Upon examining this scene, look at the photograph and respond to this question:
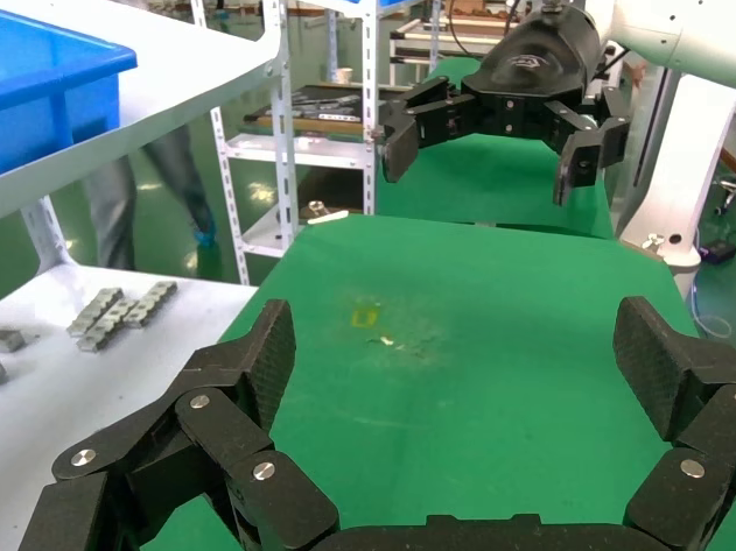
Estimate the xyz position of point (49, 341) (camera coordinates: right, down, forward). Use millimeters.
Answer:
(-439, 93, 747)

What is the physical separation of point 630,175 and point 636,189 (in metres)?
0.059

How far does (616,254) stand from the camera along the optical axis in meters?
0.755

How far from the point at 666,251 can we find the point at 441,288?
1.530 metres

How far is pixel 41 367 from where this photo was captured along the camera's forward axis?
70.7 centimetres

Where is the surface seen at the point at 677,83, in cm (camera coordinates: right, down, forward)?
(95.7, -59.8, 147.9)

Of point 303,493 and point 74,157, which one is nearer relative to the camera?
point 303,493

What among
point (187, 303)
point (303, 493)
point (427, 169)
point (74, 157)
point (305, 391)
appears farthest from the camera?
point (427, 169)

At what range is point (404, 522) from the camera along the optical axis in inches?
16.49

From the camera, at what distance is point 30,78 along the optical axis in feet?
1.135

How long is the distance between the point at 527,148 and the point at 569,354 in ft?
2.506

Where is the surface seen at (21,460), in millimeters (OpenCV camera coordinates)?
(-375, 202, 587)

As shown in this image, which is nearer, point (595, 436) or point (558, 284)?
point (595, 436)

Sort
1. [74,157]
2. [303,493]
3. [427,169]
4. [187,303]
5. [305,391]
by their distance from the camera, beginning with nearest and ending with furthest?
[303,493] → [74,157] → [305,391] → [187,303] → [427,169]

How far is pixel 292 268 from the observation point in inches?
28.64

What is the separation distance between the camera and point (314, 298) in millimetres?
670

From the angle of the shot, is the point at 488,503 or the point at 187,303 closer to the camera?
the point at 488,503

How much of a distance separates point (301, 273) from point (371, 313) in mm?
132

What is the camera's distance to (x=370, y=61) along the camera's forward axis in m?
1.312

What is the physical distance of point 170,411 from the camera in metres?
0.112

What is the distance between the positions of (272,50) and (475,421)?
0.498m

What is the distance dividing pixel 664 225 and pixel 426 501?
173.6 cm

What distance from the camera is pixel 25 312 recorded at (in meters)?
0.802
